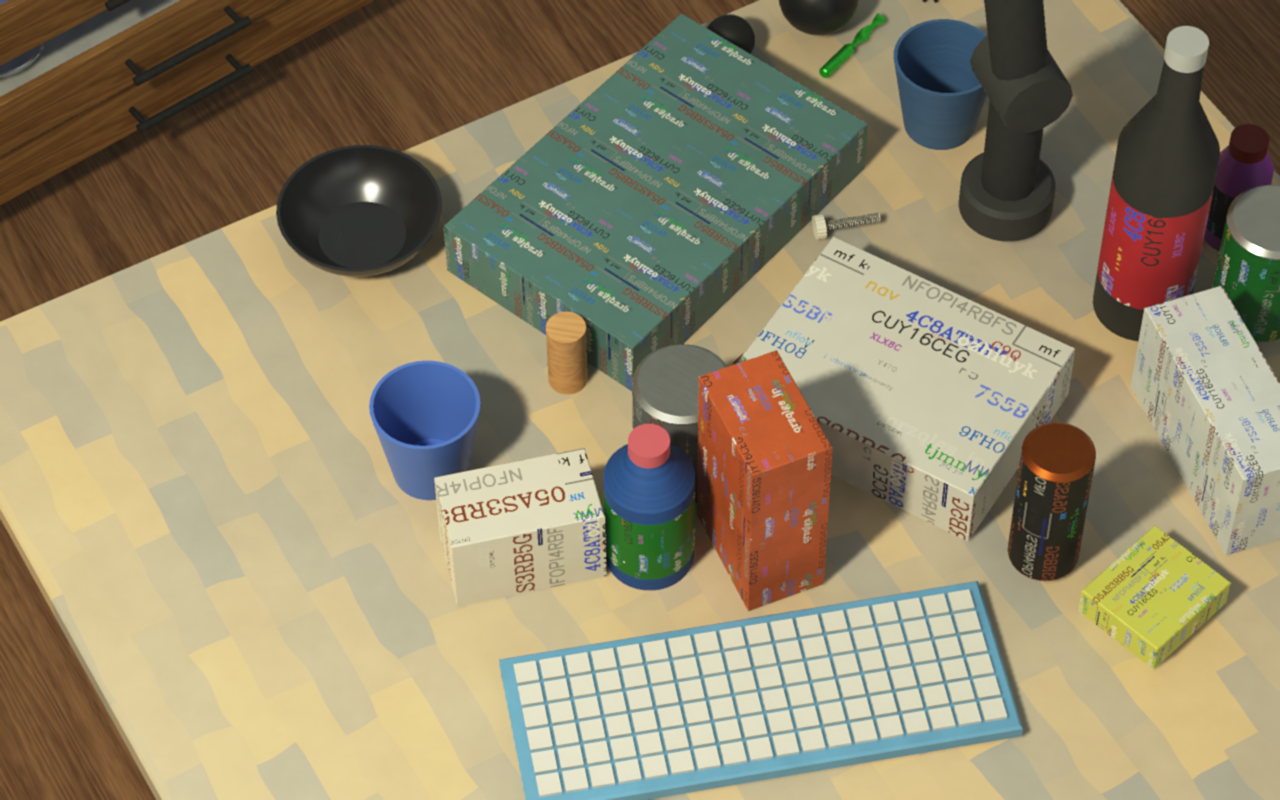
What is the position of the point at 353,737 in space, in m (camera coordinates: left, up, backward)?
(0.206, -0.242, -2.404)

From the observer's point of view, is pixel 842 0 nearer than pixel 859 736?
No

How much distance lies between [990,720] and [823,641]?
135 millimetres

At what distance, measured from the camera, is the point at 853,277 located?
2.581 m

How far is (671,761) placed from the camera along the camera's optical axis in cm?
237.1

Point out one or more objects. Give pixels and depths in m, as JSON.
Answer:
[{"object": "box", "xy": [1214, 413], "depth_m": 2.451}]

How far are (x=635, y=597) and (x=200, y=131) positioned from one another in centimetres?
160.4

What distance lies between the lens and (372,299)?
264.8 centimetres

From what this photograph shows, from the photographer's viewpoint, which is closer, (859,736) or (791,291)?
(859,736)

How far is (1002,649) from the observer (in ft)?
8.023

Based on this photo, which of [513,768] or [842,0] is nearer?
[513,768]

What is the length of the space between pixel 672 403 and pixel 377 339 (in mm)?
295

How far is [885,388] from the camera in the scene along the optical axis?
251.6cm

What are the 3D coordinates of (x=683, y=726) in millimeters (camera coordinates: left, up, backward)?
(-31, -233, -2392)

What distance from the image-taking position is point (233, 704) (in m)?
2.422

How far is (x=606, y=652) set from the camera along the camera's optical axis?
7.960 ft

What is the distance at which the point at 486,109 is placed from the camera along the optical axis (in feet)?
12.932
